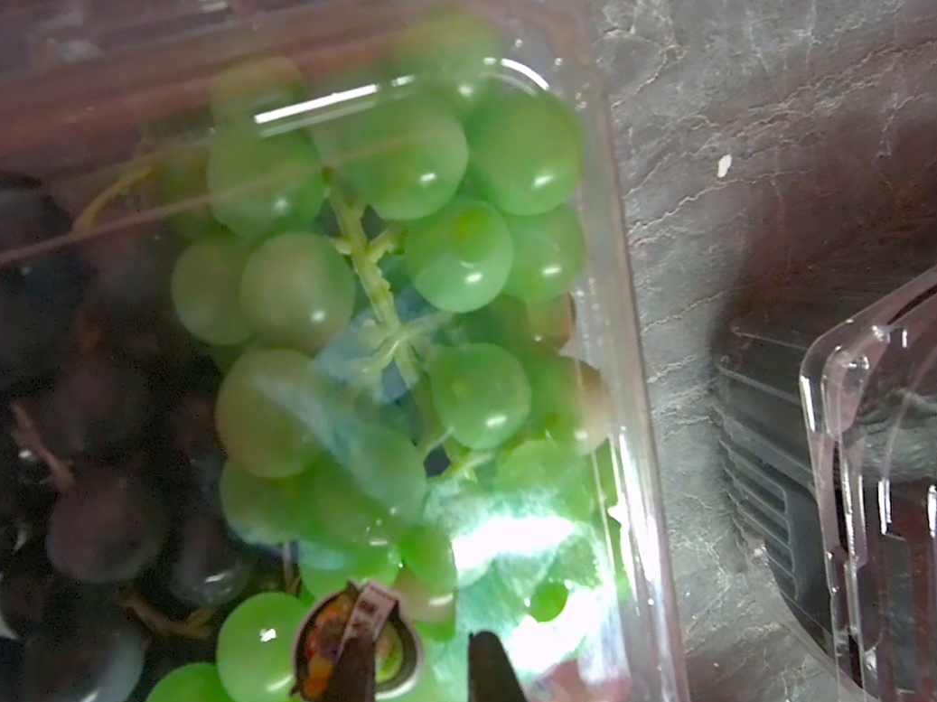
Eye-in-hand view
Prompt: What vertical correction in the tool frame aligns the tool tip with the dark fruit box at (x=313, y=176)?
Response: Up 64 mm.

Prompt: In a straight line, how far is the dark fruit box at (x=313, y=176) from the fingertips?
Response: 73 mm.

